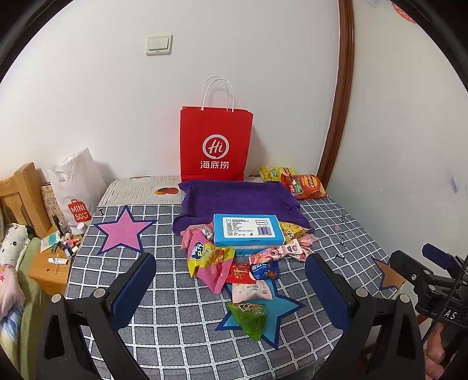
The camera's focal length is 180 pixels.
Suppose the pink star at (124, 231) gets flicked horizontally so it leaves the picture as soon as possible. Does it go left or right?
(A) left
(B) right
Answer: A
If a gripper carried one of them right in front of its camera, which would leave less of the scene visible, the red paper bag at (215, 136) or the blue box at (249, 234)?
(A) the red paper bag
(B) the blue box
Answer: A
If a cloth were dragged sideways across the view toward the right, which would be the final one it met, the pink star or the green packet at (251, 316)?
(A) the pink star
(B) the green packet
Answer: B
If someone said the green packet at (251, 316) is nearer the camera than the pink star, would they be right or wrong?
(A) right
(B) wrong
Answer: A
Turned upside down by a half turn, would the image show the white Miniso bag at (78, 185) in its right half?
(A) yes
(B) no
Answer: A
